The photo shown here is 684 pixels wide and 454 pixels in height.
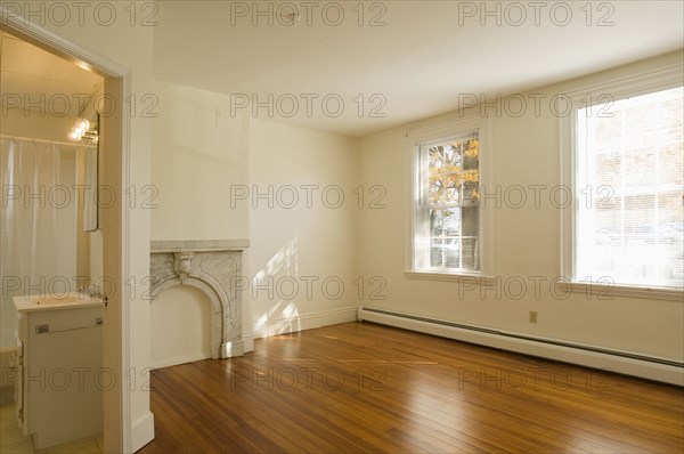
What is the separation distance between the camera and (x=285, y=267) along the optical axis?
17.5 feet

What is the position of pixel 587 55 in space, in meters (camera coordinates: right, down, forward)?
(2.03, -1.42, 3.45)

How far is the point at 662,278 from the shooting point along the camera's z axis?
348 cm

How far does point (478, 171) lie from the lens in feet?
15.7

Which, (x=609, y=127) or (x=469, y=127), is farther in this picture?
(x=469, y=127)

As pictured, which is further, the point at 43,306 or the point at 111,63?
the point at 43,306

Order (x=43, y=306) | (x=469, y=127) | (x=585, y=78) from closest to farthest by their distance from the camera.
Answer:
(x=43, y=306) < (x=585, y=78) < (x=469, y=127)

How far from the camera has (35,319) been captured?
8.68 ft

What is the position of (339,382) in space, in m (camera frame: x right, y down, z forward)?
(-0.02, 1.30, 3.49)

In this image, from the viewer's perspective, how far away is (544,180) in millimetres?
4152

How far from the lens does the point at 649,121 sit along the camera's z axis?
11.7ft

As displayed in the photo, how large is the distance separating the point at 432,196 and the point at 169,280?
10.6 ft

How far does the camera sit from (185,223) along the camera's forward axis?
404 centimetres

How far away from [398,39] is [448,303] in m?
3.10

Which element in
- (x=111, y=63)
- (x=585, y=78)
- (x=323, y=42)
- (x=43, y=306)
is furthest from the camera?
(x=585, y=78)

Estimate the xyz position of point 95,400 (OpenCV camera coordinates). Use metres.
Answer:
(-1.70, 1.20, 2.87)

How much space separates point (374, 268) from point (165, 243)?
3.06 meters

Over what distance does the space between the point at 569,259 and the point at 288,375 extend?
2831 mm

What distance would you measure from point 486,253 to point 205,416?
3.27 m

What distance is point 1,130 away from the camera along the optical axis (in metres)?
4.00

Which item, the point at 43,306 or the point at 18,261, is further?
the point at 18,261

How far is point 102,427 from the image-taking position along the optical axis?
2912 millimetres

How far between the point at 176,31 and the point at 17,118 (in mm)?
2301
